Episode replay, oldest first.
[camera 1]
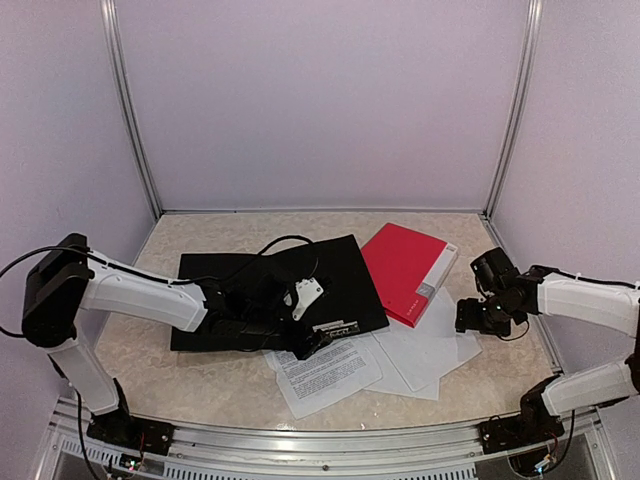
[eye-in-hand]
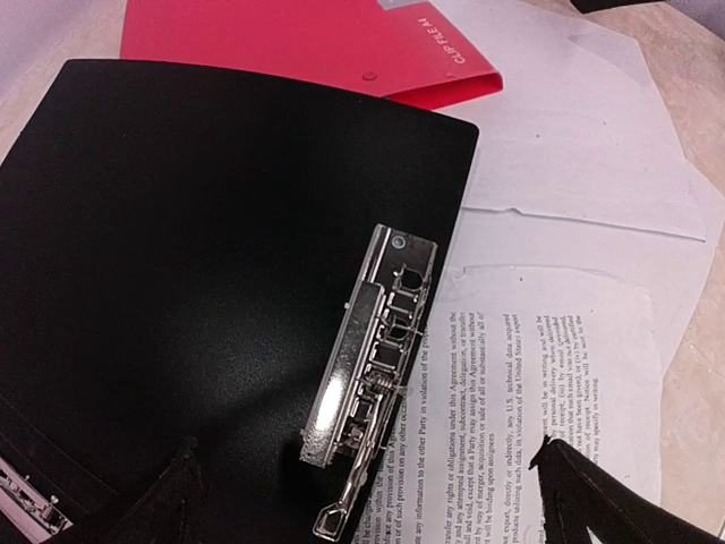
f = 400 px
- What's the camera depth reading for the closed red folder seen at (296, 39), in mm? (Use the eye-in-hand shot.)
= 230
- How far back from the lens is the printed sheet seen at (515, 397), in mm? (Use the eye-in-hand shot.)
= 162
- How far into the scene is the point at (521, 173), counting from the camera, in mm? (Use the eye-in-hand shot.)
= 205
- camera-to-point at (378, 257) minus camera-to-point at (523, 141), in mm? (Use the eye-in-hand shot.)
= -40
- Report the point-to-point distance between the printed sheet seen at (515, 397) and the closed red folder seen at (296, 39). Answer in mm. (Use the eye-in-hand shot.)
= 245
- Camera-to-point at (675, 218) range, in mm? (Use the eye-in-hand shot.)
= 193
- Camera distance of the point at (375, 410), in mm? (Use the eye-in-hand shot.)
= 148
